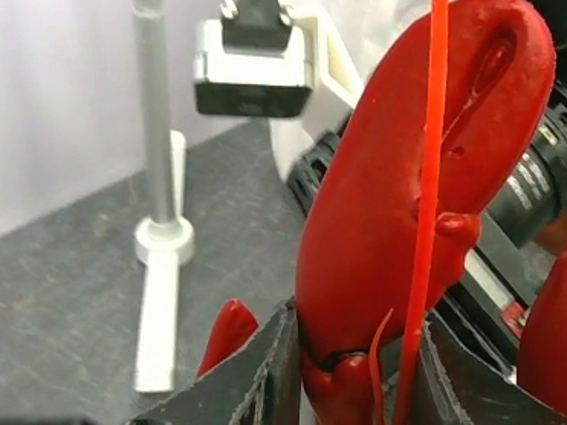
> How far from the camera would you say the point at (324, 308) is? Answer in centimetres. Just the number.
12.2
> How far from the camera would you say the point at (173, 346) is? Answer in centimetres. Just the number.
53.5
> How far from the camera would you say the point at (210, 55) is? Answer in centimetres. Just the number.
20.8
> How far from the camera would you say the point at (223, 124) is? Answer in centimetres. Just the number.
84.2
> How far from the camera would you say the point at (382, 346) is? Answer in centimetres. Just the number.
11.9
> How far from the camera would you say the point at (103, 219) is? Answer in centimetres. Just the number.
68.1
